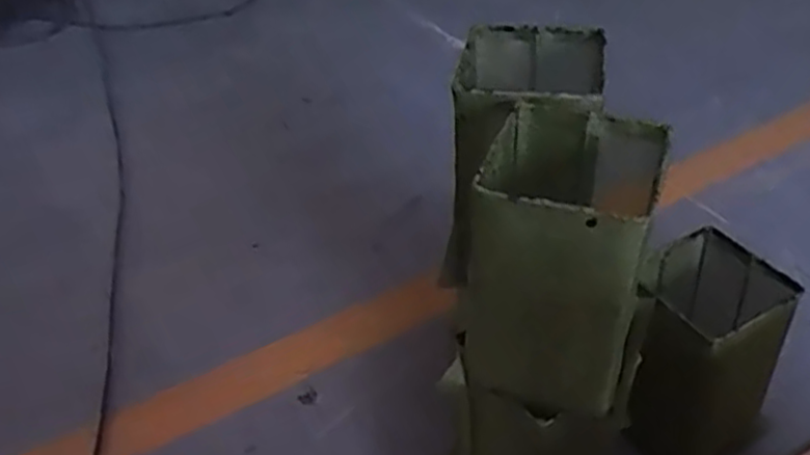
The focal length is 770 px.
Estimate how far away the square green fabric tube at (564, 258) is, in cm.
71.5
